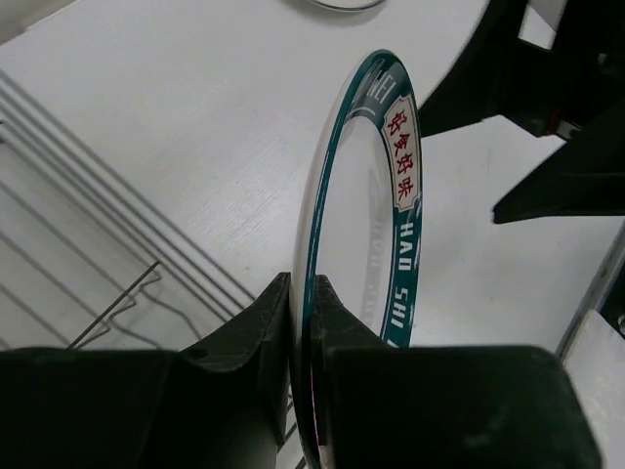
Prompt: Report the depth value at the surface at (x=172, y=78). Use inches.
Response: 16.5

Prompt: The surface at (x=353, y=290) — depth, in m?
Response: 0.209

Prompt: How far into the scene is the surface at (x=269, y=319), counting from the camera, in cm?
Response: 9.6

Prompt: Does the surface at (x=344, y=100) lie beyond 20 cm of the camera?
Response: no

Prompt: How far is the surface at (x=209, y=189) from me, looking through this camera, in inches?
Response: 16.1

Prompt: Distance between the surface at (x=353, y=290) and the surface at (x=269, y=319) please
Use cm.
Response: 11.8

